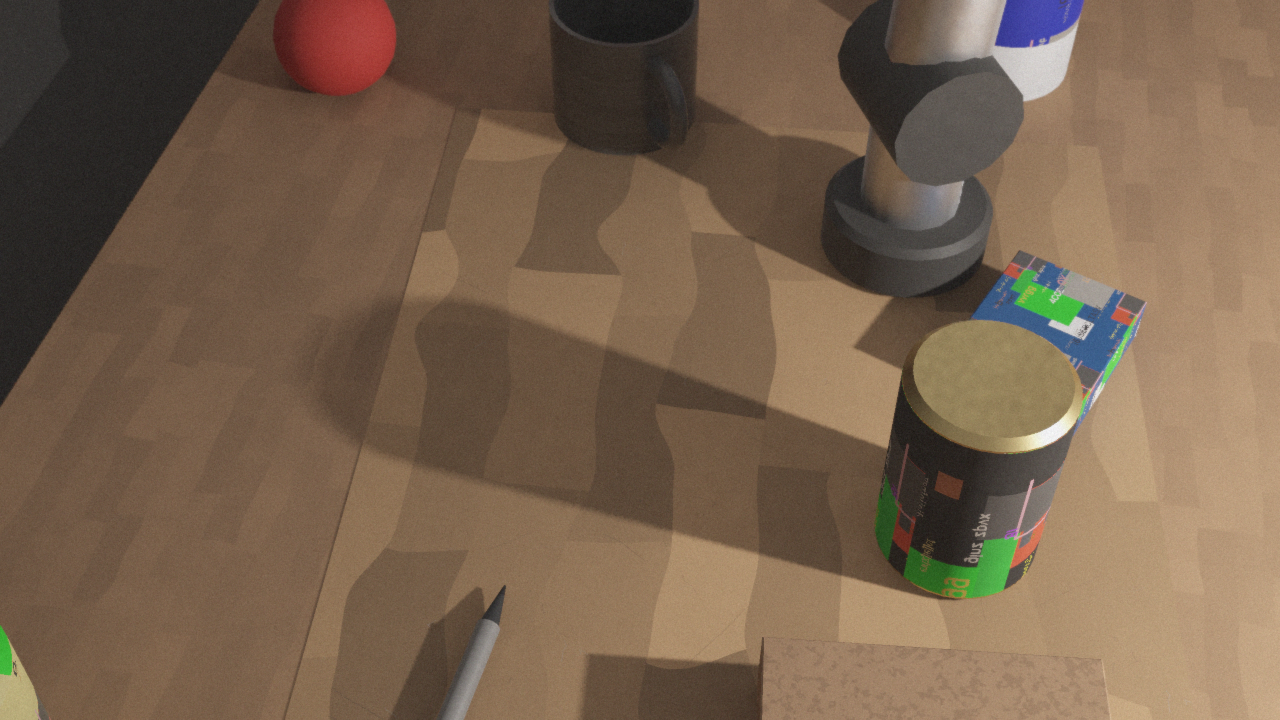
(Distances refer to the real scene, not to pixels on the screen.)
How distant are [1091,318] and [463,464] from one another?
0.32 m

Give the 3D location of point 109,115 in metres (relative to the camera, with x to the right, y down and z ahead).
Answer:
(-0.379, -0.174, 1.112)

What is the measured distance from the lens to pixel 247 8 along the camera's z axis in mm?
1321

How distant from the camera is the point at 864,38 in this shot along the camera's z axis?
0.78 m

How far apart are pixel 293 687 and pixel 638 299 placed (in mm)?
279

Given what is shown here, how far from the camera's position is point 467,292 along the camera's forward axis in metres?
0.83

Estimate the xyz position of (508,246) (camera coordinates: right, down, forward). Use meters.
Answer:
(-0.072, -0.062, 0.857)

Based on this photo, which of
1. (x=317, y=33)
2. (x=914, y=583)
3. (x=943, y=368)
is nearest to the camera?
(x=943, y=368)

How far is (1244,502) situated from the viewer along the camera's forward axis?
2.421 ft

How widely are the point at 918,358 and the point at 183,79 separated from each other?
2.538ft

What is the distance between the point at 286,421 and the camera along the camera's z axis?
77.0 cm

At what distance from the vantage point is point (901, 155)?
756 mm

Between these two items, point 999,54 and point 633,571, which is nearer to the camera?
point 633,571

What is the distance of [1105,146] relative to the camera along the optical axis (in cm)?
91.9

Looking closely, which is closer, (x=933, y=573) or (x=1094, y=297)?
(x=933, y=573)

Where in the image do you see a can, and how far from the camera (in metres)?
[975,456], 0.624 metres

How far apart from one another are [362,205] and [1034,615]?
43.2 cm

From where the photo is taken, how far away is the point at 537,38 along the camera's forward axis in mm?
992
